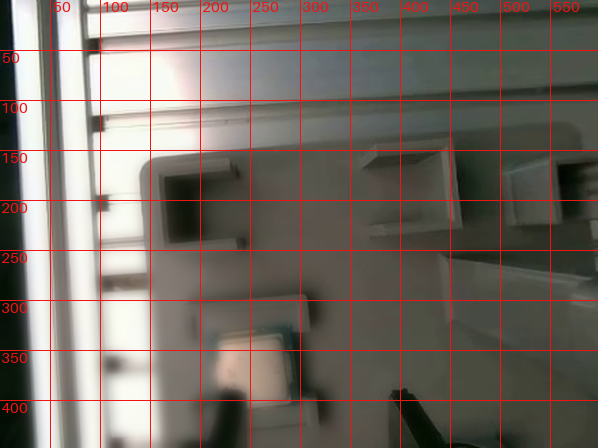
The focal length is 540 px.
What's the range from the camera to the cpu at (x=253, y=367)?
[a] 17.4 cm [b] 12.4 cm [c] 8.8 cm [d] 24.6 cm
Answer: d
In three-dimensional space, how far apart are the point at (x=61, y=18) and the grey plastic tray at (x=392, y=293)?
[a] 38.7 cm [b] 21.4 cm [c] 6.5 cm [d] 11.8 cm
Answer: b
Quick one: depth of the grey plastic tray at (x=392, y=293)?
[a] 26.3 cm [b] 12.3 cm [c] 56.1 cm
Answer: a
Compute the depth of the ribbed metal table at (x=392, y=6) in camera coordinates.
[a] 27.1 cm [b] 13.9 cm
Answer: a
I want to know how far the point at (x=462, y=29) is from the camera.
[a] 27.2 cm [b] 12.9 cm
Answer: a
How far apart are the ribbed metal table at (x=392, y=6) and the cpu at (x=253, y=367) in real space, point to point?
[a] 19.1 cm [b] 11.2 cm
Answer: a
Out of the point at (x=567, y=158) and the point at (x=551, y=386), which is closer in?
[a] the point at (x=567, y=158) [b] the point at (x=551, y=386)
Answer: a
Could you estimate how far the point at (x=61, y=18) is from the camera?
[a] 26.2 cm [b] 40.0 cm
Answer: a
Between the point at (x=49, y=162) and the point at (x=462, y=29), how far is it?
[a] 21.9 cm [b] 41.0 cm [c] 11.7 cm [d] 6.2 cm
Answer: a
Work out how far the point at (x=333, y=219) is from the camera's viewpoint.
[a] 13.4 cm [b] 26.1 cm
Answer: b
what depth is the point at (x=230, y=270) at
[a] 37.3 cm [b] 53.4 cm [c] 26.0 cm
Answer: c
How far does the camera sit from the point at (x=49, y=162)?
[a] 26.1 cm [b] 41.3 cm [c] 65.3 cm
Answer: a
